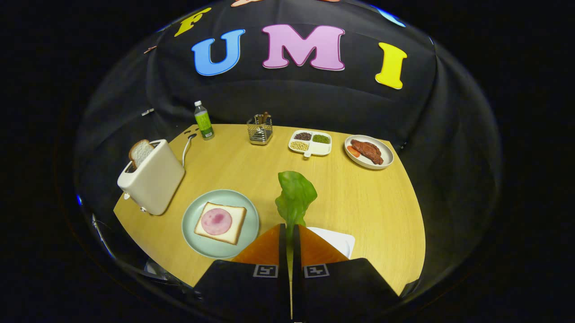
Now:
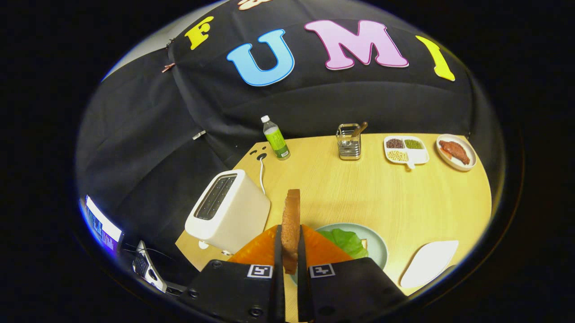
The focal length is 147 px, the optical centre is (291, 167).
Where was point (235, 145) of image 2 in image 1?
[175, 124]
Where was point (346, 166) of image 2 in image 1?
[252, 149]
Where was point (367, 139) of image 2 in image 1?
[280, 130]
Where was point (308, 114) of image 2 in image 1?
[238, 103]
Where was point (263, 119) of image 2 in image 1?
[196, 103]
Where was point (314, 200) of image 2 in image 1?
[216, 173]
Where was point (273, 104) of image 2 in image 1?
[211, 92]
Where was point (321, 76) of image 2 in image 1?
[257, 73]
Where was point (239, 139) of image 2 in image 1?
[180, 119]
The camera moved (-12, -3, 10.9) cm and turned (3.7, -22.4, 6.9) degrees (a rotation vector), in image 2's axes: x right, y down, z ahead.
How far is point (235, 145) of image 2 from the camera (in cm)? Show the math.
Same point in image 1: (175, 124)
Lens distortion: too large to triangulate
Estimated depth: about 103.4 cm
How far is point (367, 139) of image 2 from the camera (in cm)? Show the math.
Same point in image 1: (280, 130)
Lens distortion: too large to triangulate
Estimated depth: about 55.9 cm
